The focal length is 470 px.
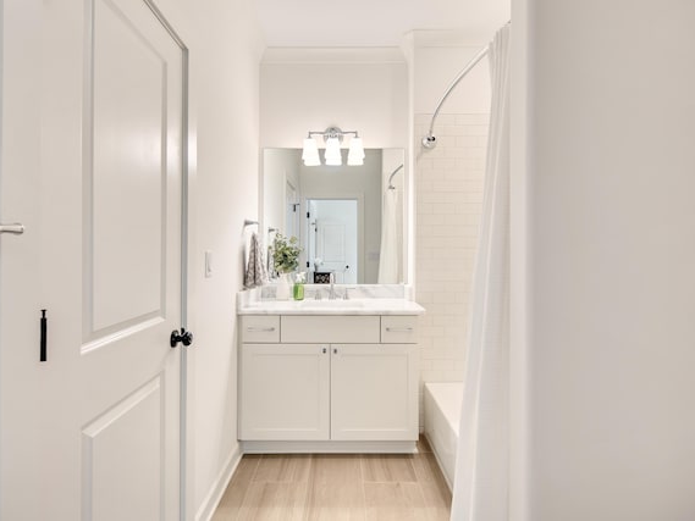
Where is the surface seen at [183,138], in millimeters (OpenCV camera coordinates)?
(-596, -445, 1700)

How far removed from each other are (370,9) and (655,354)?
2.51 metres

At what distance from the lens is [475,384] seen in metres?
1.45

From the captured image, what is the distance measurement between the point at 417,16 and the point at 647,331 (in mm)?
2481

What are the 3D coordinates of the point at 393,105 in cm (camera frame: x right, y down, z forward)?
(34, -113, 341)

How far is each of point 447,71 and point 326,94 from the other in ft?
2.84

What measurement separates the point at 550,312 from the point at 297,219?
2453 mm

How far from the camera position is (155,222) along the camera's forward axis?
4.82 feet

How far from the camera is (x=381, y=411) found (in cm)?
275

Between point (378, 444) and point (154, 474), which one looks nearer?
point (154, 474)

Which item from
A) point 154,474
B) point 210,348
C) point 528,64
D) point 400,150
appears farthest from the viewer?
point 400,150

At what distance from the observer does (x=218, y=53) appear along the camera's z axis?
2.17 metres

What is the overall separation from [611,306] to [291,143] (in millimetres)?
2667

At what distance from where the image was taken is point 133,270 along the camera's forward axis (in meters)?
1.32

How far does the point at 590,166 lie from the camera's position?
1.15 meters

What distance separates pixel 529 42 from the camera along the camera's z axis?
1.14 metres

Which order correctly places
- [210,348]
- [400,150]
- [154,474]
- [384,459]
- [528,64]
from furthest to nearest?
1. [400,150]
2. [384,459]
3. [210,348]
4. [154,474]
5. [528,64]

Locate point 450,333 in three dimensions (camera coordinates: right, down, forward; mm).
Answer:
(698, 499, 3185)

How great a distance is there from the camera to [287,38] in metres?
3.19

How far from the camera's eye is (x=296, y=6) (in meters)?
2.80

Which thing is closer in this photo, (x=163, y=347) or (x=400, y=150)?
(x=163, y=347)

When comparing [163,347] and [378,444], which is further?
[378,444]

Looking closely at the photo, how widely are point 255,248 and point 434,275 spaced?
1215 mm
